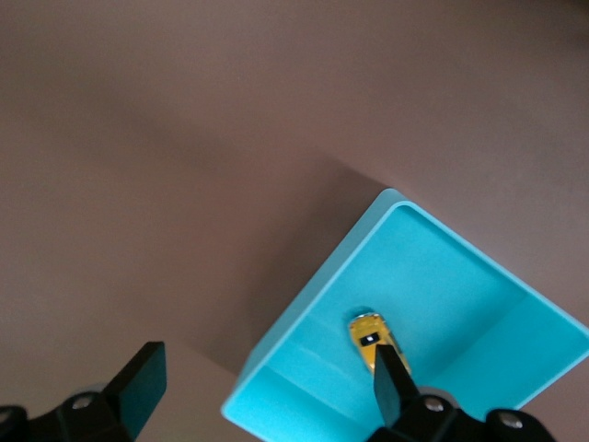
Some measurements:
Input: how far away is the spot at pixel (429, 76) from the camera in this shot
Measure in mm. No need to be exact. Reply in plain English.
Output: 364 millimeters from the camera.
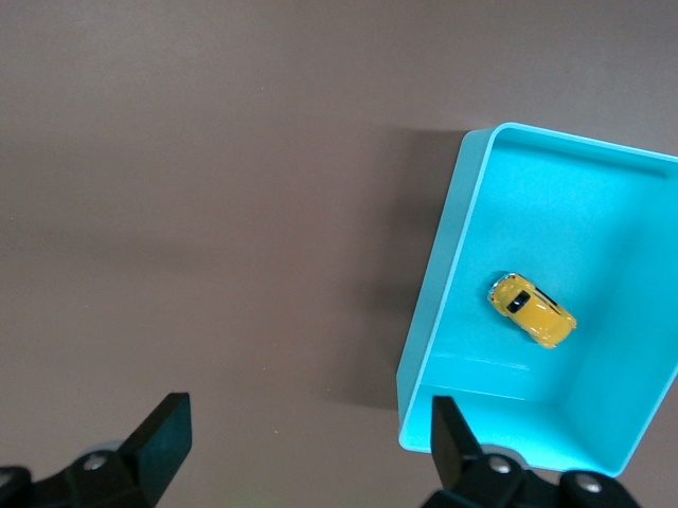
Input: how far away is the spot at pixel (416, 204) from the camera in this shot
Measure in mm. No need to be exact. Reply in plain English.
Output: 426 millimeters from the camera.
